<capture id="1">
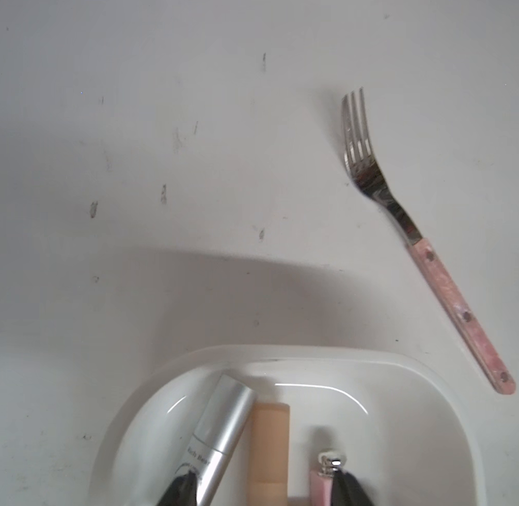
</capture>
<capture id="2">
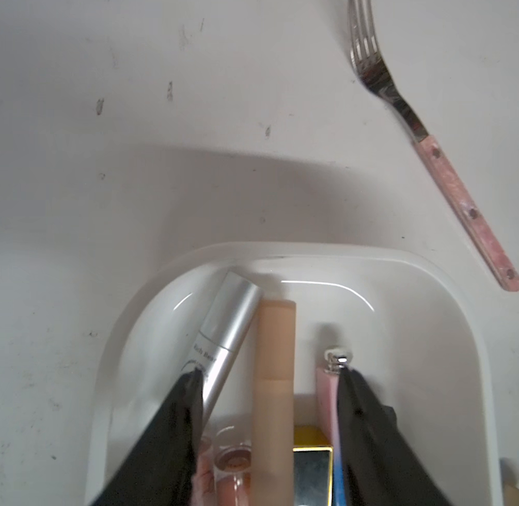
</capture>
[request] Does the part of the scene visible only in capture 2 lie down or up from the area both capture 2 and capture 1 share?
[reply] down
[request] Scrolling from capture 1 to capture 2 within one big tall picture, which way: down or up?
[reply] down
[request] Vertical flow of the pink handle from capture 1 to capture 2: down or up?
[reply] up
